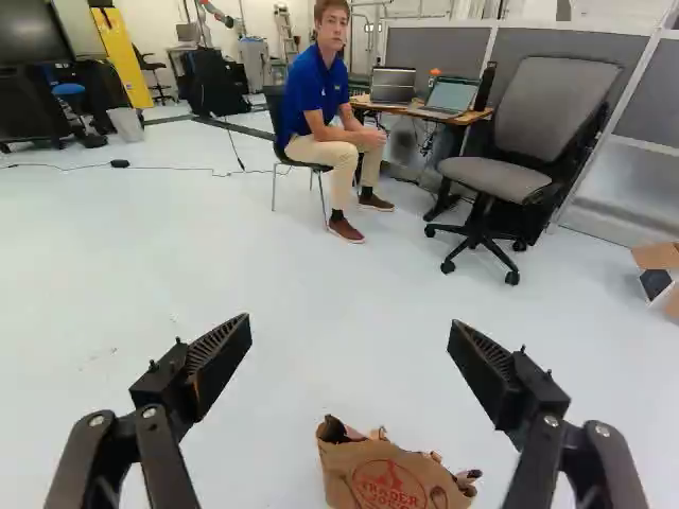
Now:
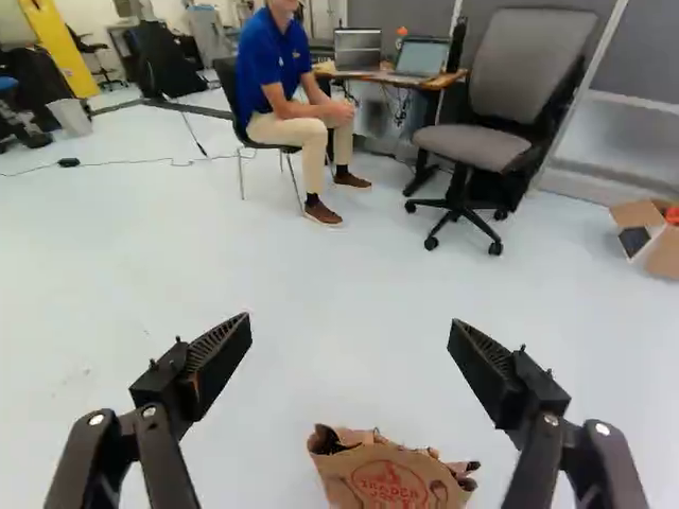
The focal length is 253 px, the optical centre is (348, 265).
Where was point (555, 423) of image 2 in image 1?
on the gripper
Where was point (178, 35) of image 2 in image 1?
[230, 62]
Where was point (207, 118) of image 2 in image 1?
[247, 136]
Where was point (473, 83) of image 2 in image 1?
[498, 121]
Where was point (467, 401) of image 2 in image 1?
[473, 424]
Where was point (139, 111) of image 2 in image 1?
[187, 125]
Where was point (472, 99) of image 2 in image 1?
[496, 135]
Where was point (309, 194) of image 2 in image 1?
[334, 210]
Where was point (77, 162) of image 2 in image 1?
[127, 164]
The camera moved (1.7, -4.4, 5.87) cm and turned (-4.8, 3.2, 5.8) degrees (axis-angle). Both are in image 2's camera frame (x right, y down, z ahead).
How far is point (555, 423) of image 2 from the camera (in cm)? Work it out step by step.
Same point in image 1: it moves with the camera, so can't triangulate
Depth ≈ 10.0 cm
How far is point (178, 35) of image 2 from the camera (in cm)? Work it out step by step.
Same point in image 1: (230, 62)
Lens distortion: too large to triangulate
Depth ≈ 503.2 cm
